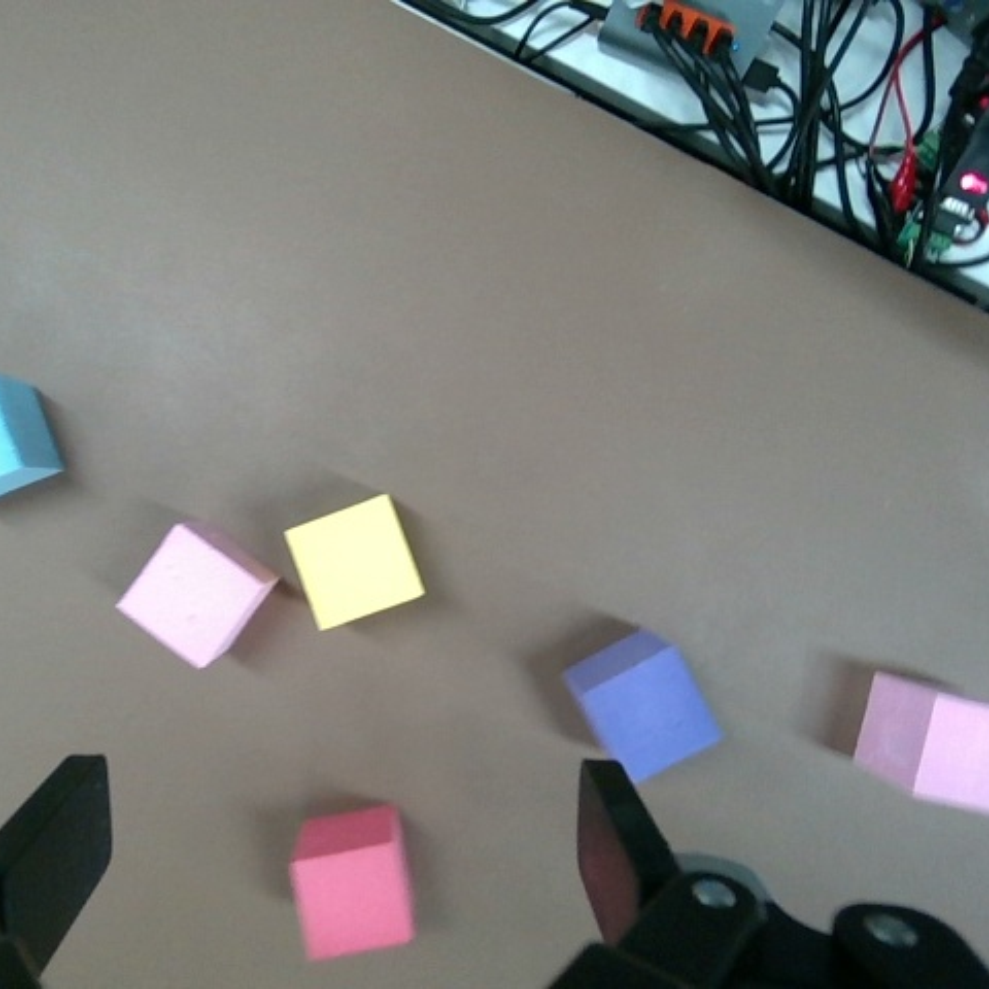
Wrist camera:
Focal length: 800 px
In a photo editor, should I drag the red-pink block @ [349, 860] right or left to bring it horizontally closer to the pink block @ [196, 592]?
Left
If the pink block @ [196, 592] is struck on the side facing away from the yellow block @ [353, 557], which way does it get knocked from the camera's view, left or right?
Right
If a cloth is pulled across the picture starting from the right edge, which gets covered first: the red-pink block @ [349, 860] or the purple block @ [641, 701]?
The purple block
